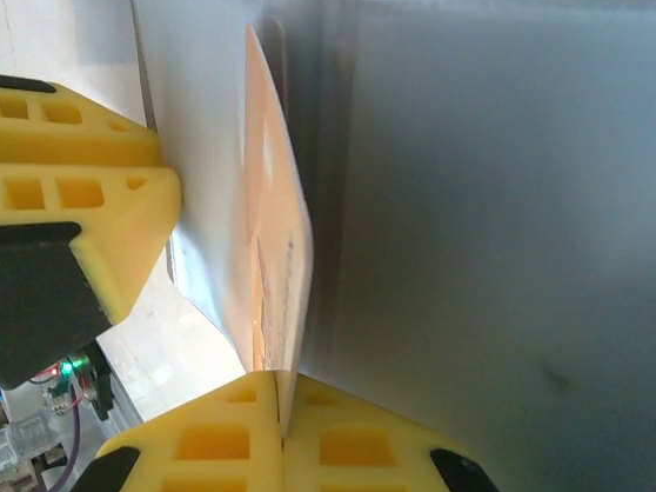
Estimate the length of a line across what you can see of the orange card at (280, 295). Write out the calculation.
True size ≈ 5.4 cm
Opposite edges: (274, 85), (284, 432)
Size in the image = √((284 − 274)² + (432 − 85)²) = 347 px
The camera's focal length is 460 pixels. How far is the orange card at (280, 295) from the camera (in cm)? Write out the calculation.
Distance = focal length × true size ÷ size in the image = 460 × 5.4 ÷ 347 = 7.2 cm
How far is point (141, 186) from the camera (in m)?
0.116
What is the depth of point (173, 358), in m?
0.210
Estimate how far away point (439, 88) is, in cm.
7.1
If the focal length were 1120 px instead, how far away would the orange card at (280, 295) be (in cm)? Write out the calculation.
Distance = focal length × true size ÷ size in the image = 1120 × 5.4 ÷ 347 = 17.4 cm
